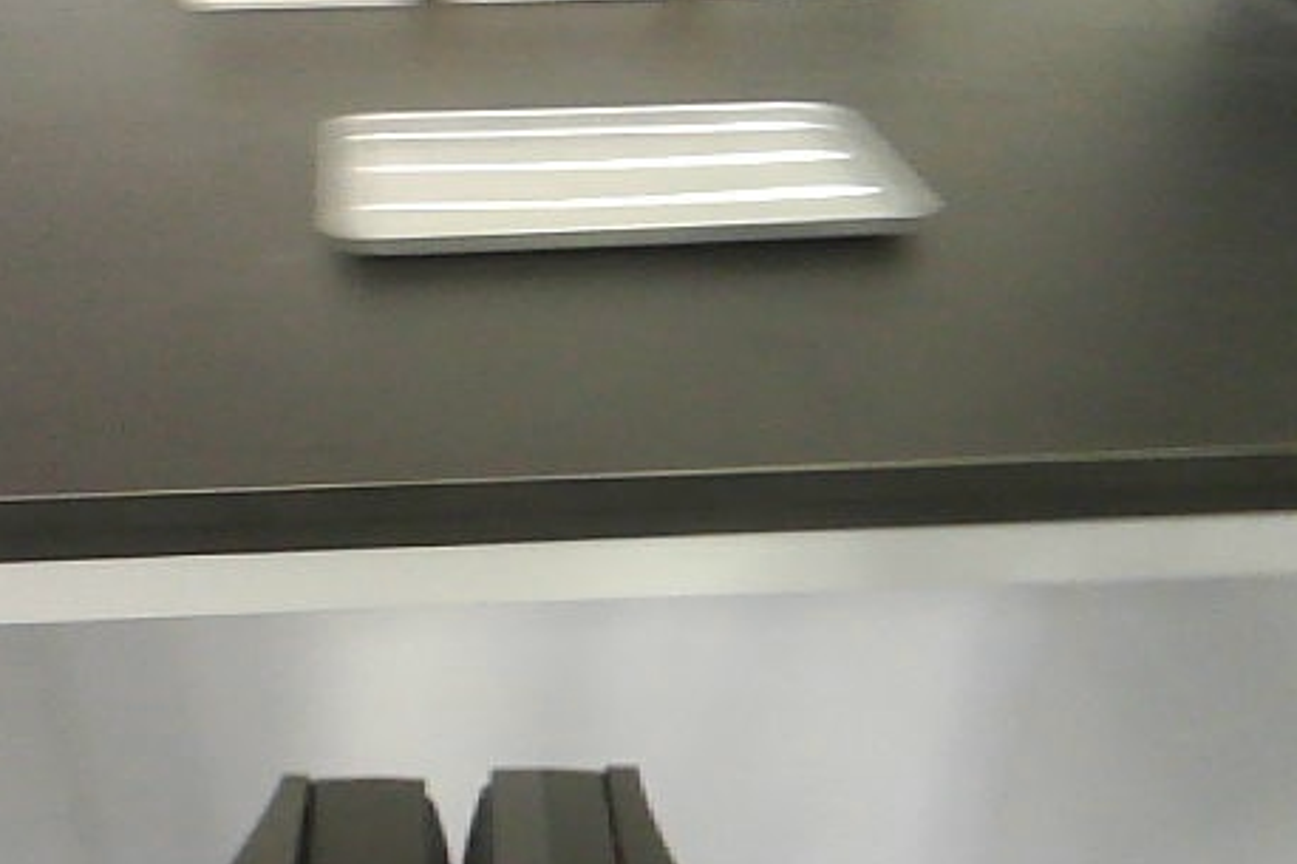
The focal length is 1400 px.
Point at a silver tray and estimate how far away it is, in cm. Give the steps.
Location: (686, 171)
Opposite edges: (319, 186), (905, 164)
Size in the image = sqrt((905 - 319)^2 + (186 - 164)^2) = 586 px
Actual size: about 25.6 cm
Distance = focal length * actual size / size in the image = 1400 * 25.6 / 586 = 61.2 cm
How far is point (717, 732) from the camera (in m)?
1.11
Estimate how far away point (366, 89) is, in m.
0.70
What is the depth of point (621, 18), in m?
0.80
